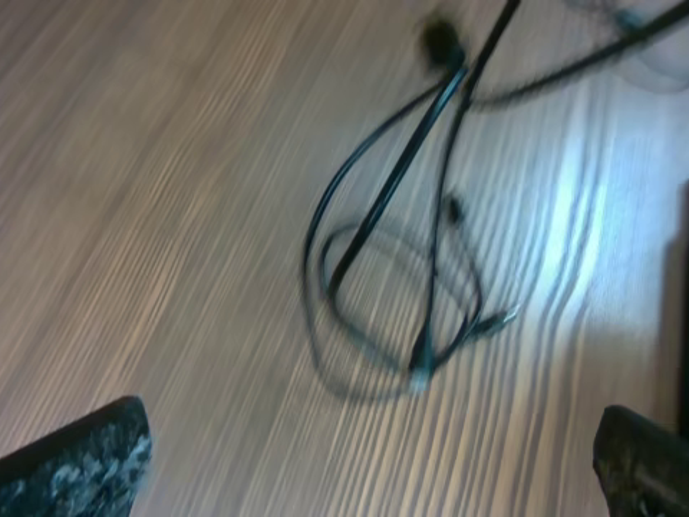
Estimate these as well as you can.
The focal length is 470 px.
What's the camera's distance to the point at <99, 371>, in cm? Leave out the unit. 26.6
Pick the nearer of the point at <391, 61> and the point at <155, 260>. point at <155, 260>
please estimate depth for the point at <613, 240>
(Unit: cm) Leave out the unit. 34.2
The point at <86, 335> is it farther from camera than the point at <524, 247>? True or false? false
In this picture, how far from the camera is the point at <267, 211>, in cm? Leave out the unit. 30.6
